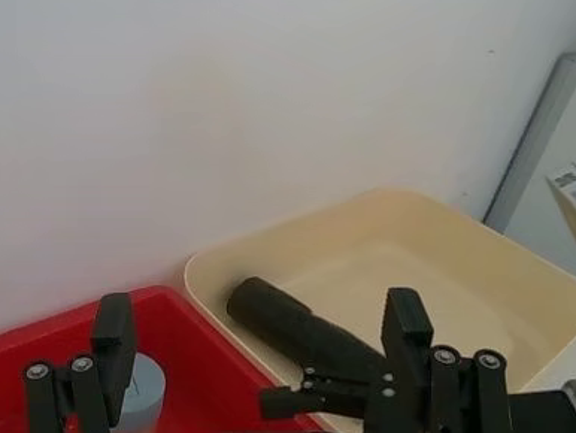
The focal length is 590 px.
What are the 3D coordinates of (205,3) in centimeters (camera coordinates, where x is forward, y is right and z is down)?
(37.8, -5.3, -13.5)

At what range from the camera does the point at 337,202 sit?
2.090 feet

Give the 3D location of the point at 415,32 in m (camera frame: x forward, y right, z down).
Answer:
(0.571, 0.118, -0.172)

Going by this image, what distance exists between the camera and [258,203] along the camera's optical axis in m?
0.535

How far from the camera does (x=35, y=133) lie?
334 mm

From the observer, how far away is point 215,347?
1.358 feet

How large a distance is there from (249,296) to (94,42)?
0.896 feet

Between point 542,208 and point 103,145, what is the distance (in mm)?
746

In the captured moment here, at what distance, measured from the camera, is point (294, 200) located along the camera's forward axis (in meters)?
0.574

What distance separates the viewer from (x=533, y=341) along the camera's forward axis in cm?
61.3

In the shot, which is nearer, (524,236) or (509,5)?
(509,5)

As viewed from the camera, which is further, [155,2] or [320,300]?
[320,300]

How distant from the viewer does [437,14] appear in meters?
0.581

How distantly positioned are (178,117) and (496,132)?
0.570 metres

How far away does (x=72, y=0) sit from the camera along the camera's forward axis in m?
0.313

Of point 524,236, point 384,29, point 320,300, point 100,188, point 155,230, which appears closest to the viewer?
point 100,188

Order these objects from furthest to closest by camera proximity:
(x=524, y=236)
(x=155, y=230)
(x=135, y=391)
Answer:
(x=524, y=236), (x=155, y=230), (x=135, y=391)

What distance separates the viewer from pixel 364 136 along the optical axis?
60.6 cm

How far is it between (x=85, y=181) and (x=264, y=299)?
0.694 ft

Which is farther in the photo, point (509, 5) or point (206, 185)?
point (509, 5)

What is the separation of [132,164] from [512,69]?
55.6cm

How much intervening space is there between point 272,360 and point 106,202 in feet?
0.711

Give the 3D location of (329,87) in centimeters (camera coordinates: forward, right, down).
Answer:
(52.1, 3.5, -11.1)
